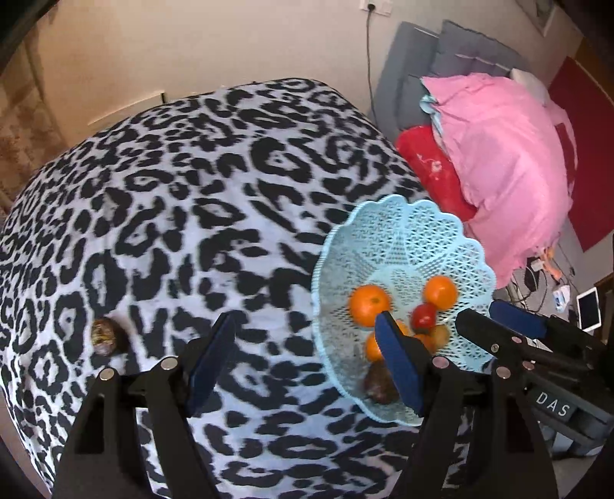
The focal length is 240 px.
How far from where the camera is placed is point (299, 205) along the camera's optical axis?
0.844 ft

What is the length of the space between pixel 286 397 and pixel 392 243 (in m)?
0.190

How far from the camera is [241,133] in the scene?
0.289 metres

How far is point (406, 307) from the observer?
0.233m

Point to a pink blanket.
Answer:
[510,161]

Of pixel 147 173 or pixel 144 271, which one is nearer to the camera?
pixel 144 271

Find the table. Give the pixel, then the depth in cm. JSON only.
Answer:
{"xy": [215, 161], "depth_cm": 26.3}

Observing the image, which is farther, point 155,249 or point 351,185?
point 351,185

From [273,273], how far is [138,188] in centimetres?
20.2

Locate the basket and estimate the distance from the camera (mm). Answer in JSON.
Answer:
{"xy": [403, 234], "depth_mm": 245}

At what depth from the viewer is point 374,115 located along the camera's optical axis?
1.176 m

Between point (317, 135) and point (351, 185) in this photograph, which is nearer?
point (351, 185)

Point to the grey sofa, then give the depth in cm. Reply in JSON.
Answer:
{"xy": [415, 65], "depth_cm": 81.1}

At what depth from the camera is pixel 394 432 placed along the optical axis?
0.179m

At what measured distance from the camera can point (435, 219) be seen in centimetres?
23.3

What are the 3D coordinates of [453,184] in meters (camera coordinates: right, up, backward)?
(0.682, 0.314, -0.893)

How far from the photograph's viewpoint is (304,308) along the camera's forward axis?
217mm

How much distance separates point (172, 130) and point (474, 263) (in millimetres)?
441

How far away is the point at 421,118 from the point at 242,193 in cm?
116.6

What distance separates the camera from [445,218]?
0.229 m

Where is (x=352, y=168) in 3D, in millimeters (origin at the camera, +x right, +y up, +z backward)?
(62, 111, -292)
